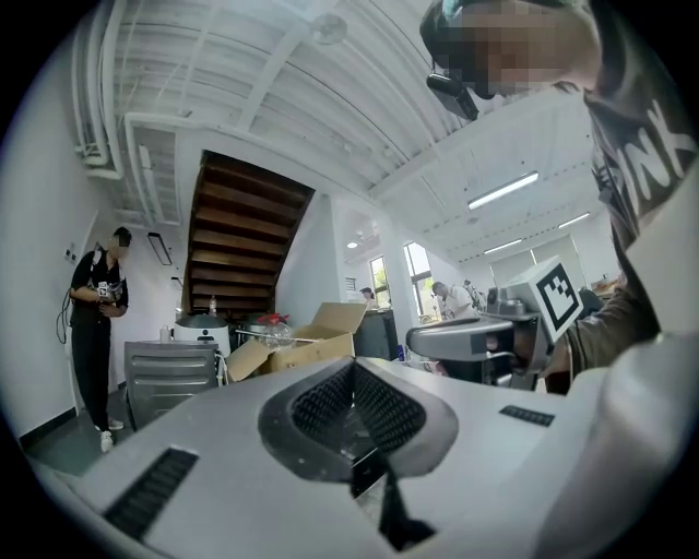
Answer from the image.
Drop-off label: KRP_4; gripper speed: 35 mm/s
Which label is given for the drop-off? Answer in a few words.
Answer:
KRP_4
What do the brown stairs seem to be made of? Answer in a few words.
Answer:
Dark wood
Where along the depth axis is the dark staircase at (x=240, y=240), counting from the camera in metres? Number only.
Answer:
1.80
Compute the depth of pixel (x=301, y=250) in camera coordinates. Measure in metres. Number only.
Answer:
2.13
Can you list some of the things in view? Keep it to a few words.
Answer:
People, stairs, cardboard box, chair, ceiling lights
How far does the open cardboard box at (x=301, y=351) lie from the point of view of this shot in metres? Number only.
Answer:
0.88
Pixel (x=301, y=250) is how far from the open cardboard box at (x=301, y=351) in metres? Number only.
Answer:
1.53
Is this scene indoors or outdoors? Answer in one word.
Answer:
Indoors
